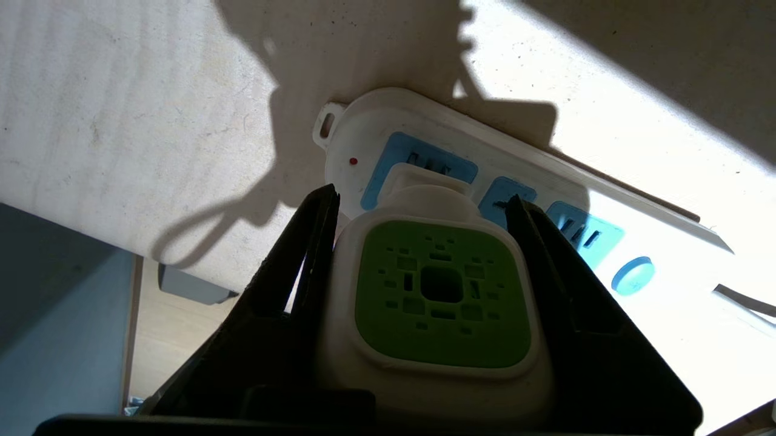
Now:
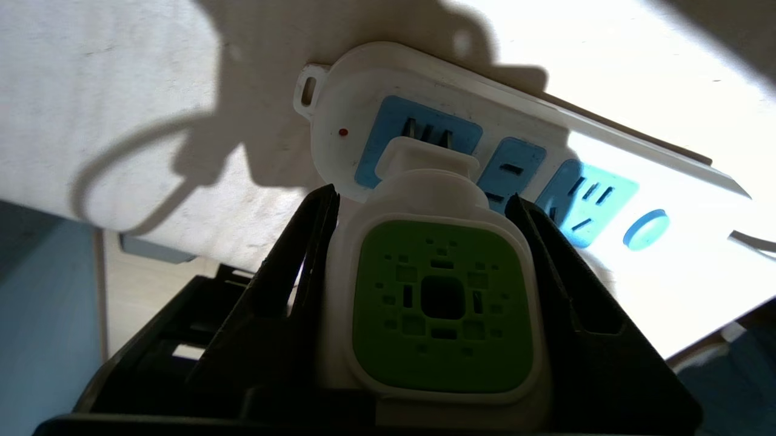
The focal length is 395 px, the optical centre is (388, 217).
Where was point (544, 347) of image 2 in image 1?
on the gripper
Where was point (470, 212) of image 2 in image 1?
on the gripper
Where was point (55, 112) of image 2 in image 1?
[170, 177]
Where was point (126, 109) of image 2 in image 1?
[226, 177]
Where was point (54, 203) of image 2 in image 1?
[149, 249]
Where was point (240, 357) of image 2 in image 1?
on the gripper
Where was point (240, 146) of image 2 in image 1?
hidden
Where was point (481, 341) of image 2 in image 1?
on the gripper
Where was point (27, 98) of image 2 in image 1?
[152, 166]
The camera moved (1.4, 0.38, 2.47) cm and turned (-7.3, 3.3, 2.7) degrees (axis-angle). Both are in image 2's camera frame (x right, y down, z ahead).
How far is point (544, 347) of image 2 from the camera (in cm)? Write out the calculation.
In image 1: it moves with the camera, so can't triangulate
Depth ~ 8.0 cm
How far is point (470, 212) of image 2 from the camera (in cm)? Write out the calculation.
In image 1: it moves with the camera, so can't triangulate
Depth ~ 9.5 cm
